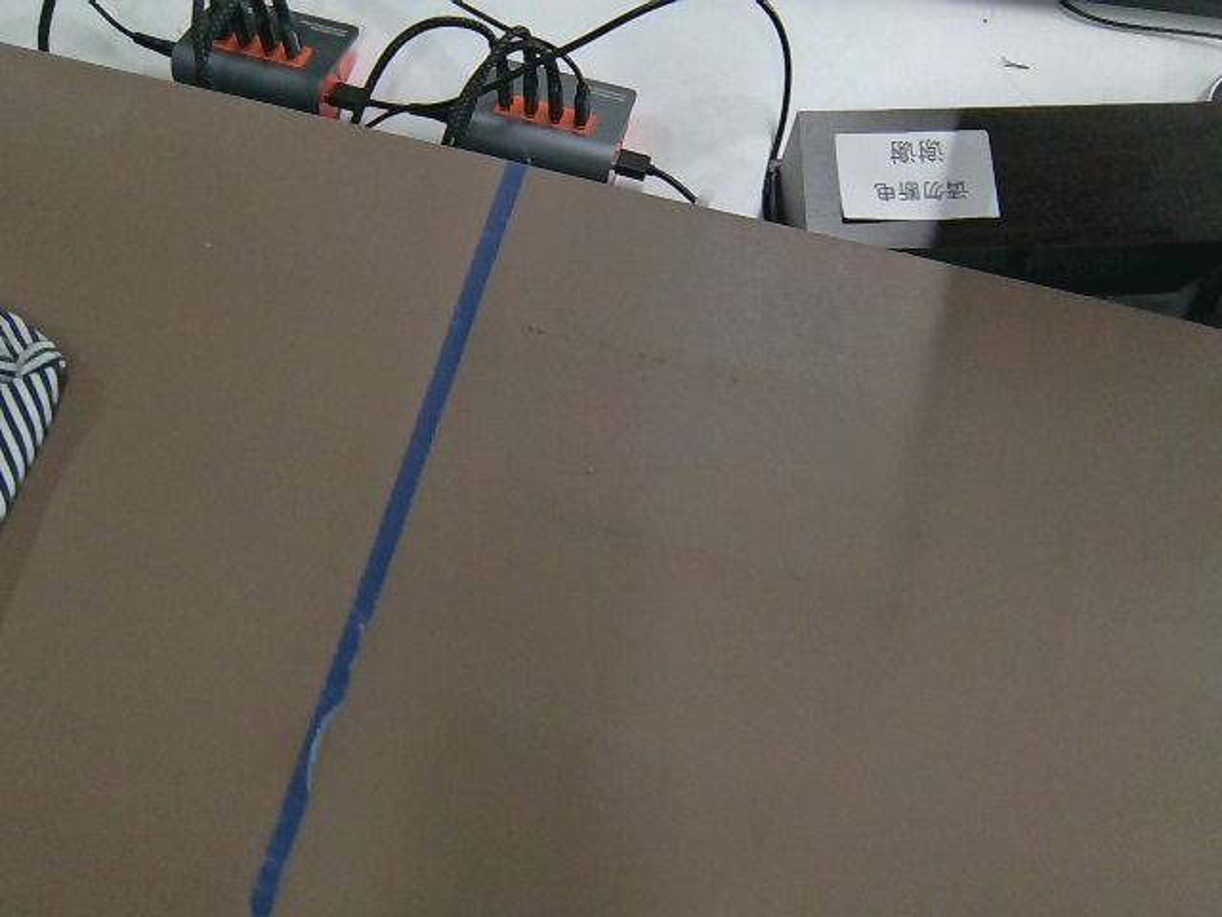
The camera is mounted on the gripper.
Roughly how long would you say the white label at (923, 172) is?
Roughly 7.9 cm at its longest.
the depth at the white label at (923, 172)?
The camera is 45.0 cm from the white label at (923, 172).
